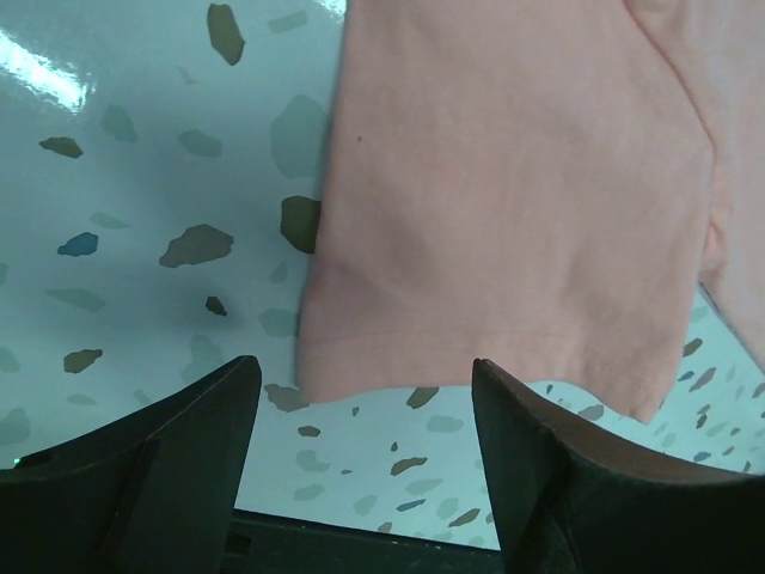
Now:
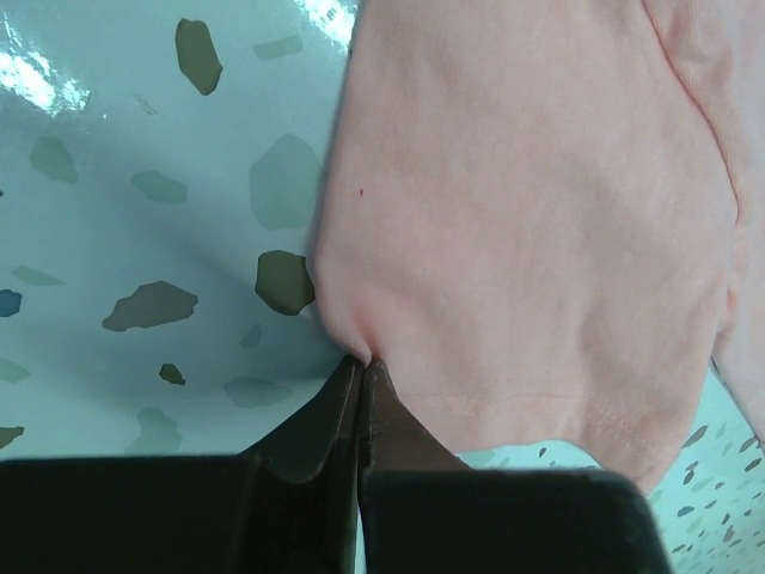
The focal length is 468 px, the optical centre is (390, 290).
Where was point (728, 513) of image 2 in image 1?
[748, 461]
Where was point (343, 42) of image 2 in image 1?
[340, 13]
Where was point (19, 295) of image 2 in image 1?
[96, 237]
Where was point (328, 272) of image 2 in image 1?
[340, 213]
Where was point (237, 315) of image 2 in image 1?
[266, 253]
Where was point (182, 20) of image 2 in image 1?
[211, 5]
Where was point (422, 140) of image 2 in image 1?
[413, 94]
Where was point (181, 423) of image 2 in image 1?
[224, 350]
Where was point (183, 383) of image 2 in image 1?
[225, 314]
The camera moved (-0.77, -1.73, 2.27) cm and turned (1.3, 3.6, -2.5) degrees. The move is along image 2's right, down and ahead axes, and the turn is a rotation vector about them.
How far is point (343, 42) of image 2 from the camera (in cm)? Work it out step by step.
In image 1: (340, 13)
Lens distortion: small
Without the rotation = (340, 13) rotated by (-1.3, -3.6, 2.5) degrees = (323, 23)
Disparity in x = 323 - 343 = -20 px
Pixels from centre = 323 - 390 = -67 px
Depth = (focal length · move right - pixels from centre · move ahead) / disparity = (468 · (-0.77) - (-67) · 2.27) / (-20) = (-360.36 - (-152.09)) / (-20) = -208.27 / (-20) = 10.4 cm
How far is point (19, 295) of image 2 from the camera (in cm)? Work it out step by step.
In image 1: (96, 237)
Lens distortion: small
Without the rotation = (96, 237) rotated by (-1.3, -3.6, 2.5) degrees = (57, 232)
Disparity in y = 232 - 295 = -63 px
Pixels from centre = 232 - 290 = -58 px
Depth = (focal length · move down - pixels from centre · move ahead) / disparity = (468 · (-1.73) - (-58) · 2.27) / (-63) = (-809.64 - (-131.66)) / (-63) = -677.98 / (-63) = 10.8 cm
